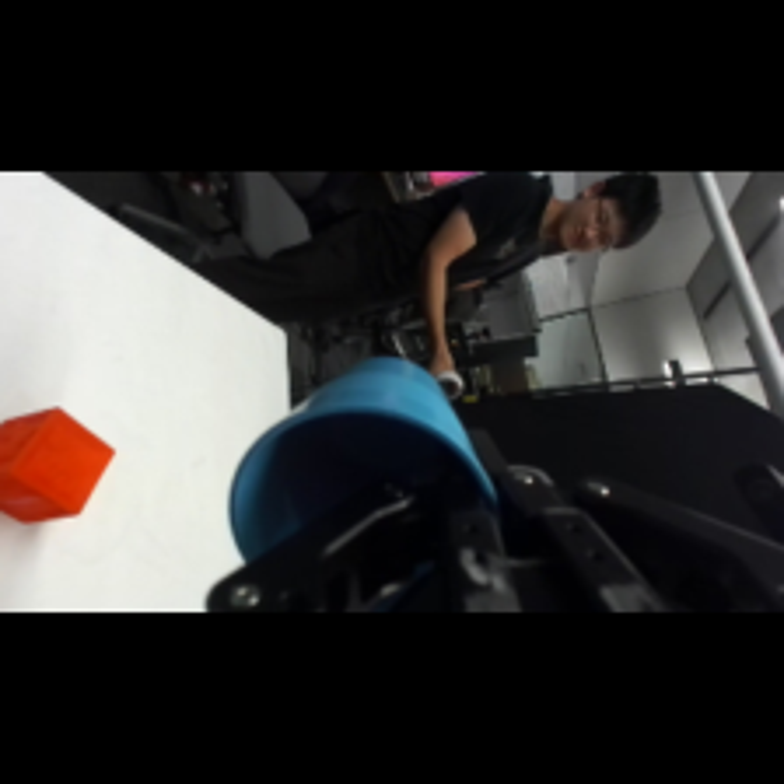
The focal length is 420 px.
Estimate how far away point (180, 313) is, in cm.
49.3
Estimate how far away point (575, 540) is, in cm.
8.8
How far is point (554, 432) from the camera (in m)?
0.764
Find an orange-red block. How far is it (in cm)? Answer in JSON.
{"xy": [50, 463], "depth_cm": 28.1}
